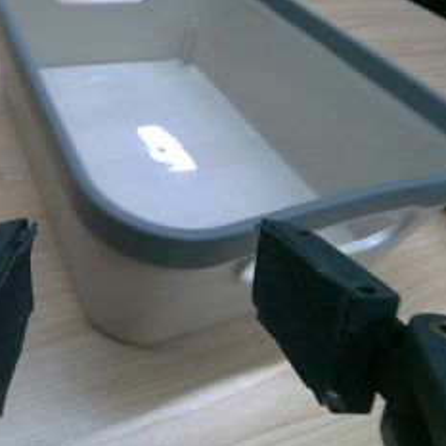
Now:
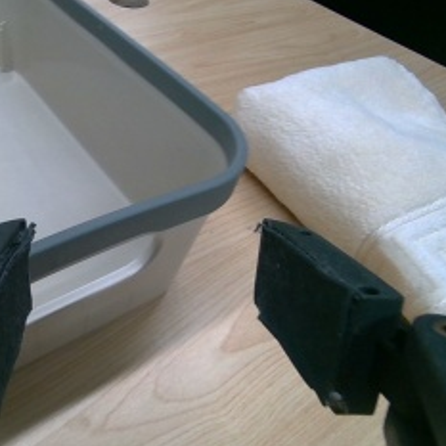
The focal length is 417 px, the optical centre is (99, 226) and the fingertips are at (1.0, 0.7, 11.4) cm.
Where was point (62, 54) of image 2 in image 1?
[261, 52]
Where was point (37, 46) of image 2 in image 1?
[228, 44]
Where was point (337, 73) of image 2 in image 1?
out of view
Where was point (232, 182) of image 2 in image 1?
out of view
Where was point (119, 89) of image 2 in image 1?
[330, 86]
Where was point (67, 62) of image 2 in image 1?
[267, 59]
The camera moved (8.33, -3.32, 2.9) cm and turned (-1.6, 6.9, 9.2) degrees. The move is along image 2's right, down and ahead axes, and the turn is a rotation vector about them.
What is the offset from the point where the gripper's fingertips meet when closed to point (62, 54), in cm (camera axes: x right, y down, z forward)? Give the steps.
Same point in image 1: (261, 52)
Lens distortion: small
With the camera's turn undone = (261, 52) rotated by (1.6, -6.9, -9.2) degrees = (178, 25)
Parallax in x = 178 - 62 = 116 px
Pixels from centre = 178 - 99 = 79 px
Depth = (focal length * move right - pixels from centre * move ahead) / parallax = (417 * 8.33 - 79 * 2.9) / 116 = (3473.61 - 229.1) / 116 = 3244.51 / 116 = 28.0 cm
Right of the camera = (x - centre x) * depth / focal length = (62 - 99) * 28.0 / 417 = -2.5 cm
Down from the camera = (y - centre y) * depth / focal length = (54 - 226) * 28.0 / 417 = -11.5 cm
Offset = (right, down, depth) - fingertips = (-2.5, -11.5, 28.0) - (1.0, 0.7, 11.4) = (-3.5, -12.2, 16.6) cm
Between the fingers? no
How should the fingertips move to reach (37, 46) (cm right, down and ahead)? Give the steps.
Same point in image 1: (228, 44)
Lens distortion: small
With the camera's turn undone = (228, 44) rotated by (1.6, -6.9, -9.2) degrees = (145, 21)
Parallax in x = 145 - 37 = 108 px
Pixels from centre = 145 - 99 = 46 px
Depth = (focal length * move right - pixels from centre * move ahead) / parallax = (417 * 8.33 - 46 * 2.9) / 108 = (3473.61 - 133.4) / 108 = 3340.21 / 108 = 30.9 cm
Right of the camera = (x - centre x) * depth / focal length = (37 - 99) * 30.9 / 417 = -4.6 cm
Down from the camera = (y - centre y) * depth / focal length = (46 - 226) * 30.9 / 417 = -13.3 cm
Offset = (right, down, depth) - fingertips = (-4.6, -13.3, 30.9) - (1.0, 0.7, 11.4) = (-5.6, -14.0, 19.5) cm
Between the fingers? no
